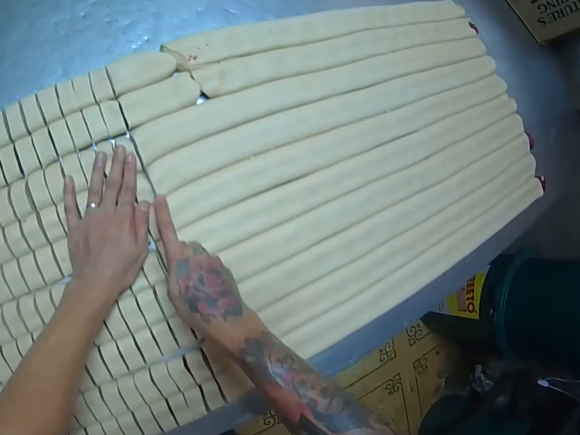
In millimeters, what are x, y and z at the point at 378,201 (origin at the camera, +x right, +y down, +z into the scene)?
(145, -26, 596)

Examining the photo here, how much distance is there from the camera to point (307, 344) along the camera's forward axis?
1.779 ft

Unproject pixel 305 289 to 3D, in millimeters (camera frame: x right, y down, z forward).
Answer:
(24, 104, 541)

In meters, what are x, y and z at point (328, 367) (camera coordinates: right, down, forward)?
(0.071, 0.243, 0.575)

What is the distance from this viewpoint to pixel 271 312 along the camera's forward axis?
0.52 meters

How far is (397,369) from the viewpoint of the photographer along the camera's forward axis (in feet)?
5.01

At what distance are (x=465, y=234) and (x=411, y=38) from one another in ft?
1.30

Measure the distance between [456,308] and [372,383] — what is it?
0.48 m

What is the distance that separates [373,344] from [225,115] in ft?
1.45

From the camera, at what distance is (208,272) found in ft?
1.35

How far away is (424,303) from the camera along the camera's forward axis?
2.115ft

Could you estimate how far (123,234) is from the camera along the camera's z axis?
420 millimetres

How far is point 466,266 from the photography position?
2.281ft

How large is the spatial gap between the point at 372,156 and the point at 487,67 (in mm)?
475

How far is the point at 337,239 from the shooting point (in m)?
0.56

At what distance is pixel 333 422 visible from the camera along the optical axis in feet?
1.10

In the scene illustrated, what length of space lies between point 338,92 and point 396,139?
0.13 metres

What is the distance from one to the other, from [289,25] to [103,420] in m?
0.68
